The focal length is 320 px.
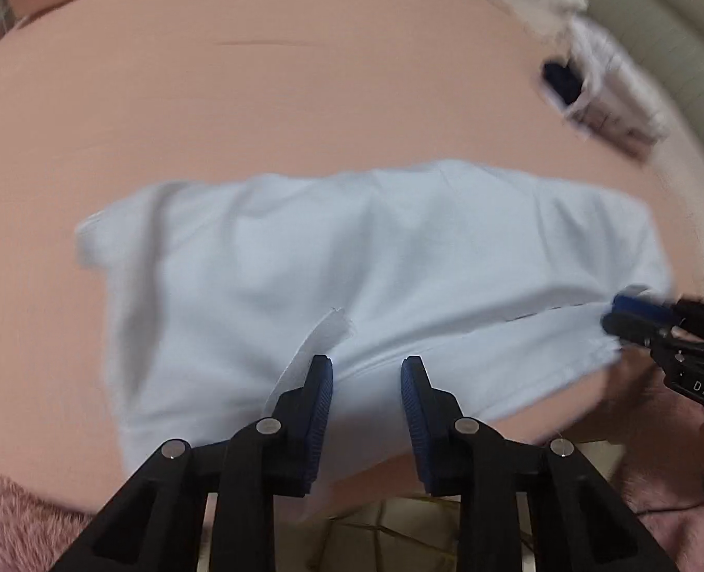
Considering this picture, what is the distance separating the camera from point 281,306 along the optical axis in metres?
0.136

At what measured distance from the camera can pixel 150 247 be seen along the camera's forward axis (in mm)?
140

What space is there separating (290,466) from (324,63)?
31.1 centimetres

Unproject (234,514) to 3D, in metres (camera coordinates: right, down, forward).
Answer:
(-0.023, 0.044, 0.047)

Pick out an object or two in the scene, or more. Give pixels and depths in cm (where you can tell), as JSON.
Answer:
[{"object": "pale blue garment", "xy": [370, 271], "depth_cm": 14.7}, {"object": "pink bed sheet", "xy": [214, 94], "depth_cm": 21.0}, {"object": "grey sofa", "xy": [682, 32]}]

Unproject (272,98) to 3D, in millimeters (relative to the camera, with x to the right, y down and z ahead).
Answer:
(-64, -148, 218)

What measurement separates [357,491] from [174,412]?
0.306 feet

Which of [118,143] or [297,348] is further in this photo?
[118,143]

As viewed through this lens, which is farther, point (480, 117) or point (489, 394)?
point (480, 117)

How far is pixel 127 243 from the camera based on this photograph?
13.6 centimetres

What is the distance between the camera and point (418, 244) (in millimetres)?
153

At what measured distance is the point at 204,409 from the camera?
0.121 meters

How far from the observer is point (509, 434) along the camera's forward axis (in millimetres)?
157

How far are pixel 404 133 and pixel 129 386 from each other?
9.68 inches

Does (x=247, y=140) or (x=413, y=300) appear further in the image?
(x=247, y=140)

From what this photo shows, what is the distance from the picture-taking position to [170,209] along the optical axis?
151mm

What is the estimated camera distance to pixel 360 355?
136 mm
